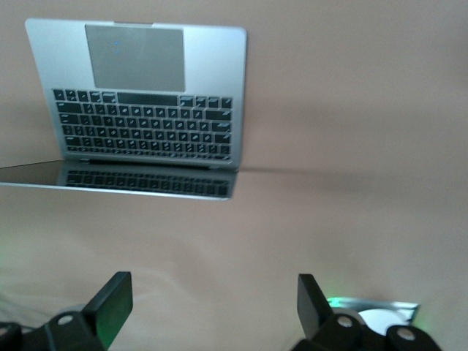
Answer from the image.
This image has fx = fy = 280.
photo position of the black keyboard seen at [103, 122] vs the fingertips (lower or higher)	Higher
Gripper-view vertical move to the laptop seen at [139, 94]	Up
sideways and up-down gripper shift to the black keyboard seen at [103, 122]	194 millimetres left, 112 millimetres up
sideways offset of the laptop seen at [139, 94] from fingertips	130 millimetres left
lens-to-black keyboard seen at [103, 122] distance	441 millimetres
